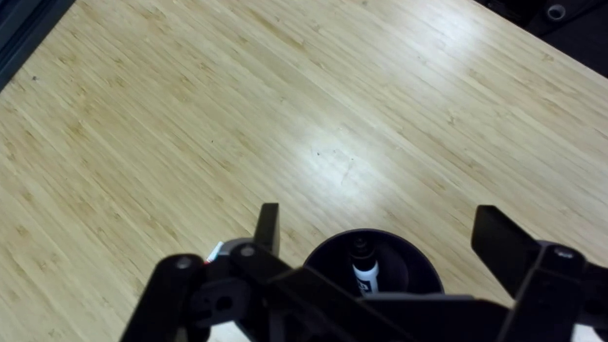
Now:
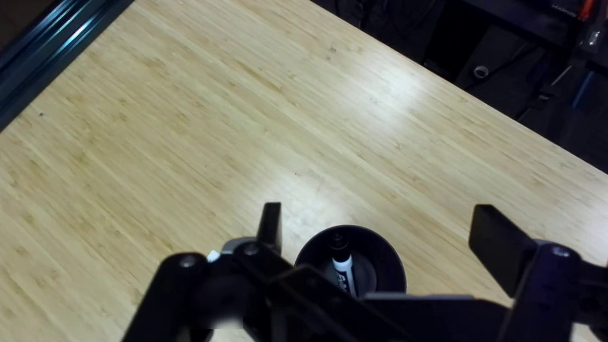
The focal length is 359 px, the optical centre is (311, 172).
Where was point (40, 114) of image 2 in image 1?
[33, 78]
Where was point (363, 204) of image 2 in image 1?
[401, 195]
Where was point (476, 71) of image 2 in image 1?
[549, 12]
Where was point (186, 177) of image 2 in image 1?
[190, 154]
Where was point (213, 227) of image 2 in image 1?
[221, 215]
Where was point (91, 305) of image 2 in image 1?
[93, 294]
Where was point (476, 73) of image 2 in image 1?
[549, 14]
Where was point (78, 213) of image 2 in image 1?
[76, 192]
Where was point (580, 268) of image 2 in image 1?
on the gripper
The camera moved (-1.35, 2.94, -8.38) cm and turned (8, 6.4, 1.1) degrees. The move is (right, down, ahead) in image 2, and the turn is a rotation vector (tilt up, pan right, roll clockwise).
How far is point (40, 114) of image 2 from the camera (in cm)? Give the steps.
Match in image 1: (33, 78)
Lens distortion: small
Corrected for the turn = (33, 78) rotated by (-8, -6.4, -1.1) degrees = (-30, 129)
Parallax in x = -30 - 40 = -70 px
Pixels from centre = -30 - 311 = -341 px
Depth = (focal length · move right - pixels from centre · move ahead) / parallax = (359 · (-1.35) - (-341) · (-8.38)) / (-70) = (-484.65 - 2857.58) / (-70) = -3342.23 / (-70) = 47.7 cm
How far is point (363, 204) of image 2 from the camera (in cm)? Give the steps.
Match in image 1: (401, 195)
Lens distortion: small
Corrected for the turn = (401, 195) rotated by (-8, -6.4, -1.1) degrees = (361, 244)
Parallax in y = 244 - 204 = 40 px
Pixels from centre = 244 - 172 = 72 px
Depth = (focal length · move down - pixels from centre · move ahead) / parallax = (359 · 2.94 - 72 · (-8.38)) / 40 = (1055.46 - (-603.36)) / 40 = 1658.82 / 40 = 41.5 cm
